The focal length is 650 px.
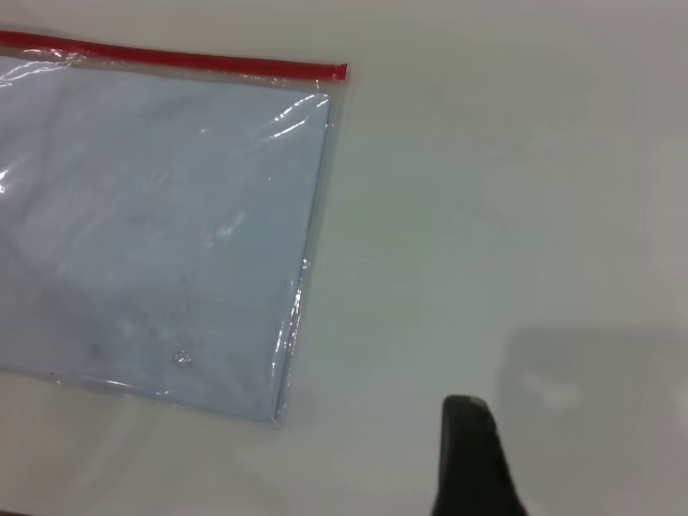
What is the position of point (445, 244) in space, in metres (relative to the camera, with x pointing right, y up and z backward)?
(0.066, 0.012, -0.405)

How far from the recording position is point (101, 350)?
43.6 cm

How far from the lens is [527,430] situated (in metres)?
0.382

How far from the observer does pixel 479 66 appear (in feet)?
1.363

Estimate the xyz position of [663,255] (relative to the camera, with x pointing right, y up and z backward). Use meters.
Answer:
(0.188, 0.005, -0.381)

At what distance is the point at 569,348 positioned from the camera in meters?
0.383

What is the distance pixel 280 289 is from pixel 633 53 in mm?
260

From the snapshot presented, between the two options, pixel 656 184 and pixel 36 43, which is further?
pixel 36 43

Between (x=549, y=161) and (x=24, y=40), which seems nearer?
(x=549, y=161)

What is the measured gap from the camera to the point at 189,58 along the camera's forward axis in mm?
451

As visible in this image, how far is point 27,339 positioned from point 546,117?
0.369 m

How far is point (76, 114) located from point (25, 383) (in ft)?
0.617

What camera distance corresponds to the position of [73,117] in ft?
1.516

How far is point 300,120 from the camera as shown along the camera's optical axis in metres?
0.432

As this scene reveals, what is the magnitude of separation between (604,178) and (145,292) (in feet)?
0.978

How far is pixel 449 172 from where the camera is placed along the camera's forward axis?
0.410 metres

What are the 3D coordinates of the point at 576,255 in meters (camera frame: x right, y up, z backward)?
(0.141, 0.005, -0.390)

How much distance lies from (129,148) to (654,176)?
33.6cm

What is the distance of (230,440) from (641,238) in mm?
276

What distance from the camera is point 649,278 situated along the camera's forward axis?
1.248 ft
